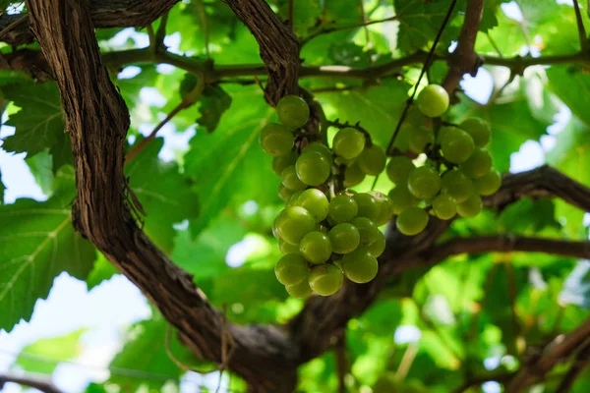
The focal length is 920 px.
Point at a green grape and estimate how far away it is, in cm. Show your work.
Position in the image: (295, 224)
Edge pixels: (278, 231), (313, 216)
Apparent size = √((313 − 278)² + (231 − 216)²) = 38 px
Real size ≈ 2.1 cm
Depth = focal length × real size / apparent size = 920 × 2.1 / 38 = 50.8 cm
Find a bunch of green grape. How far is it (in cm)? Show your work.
Position in the image: (323, 207)
Edge pixels: (299, 97), (338, 288)
Apparent size = √((338 − 299)² + (288 − 97)²) = 195 px
Real size ≈ 11.2 cm
Depth = focal length × real size / apparent size = 920 × 11.2 / 195 = 52.8 cm
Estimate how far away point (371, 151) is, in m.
0.60
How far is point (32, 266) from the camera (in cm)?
71.0
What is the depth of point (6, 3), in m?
0.57
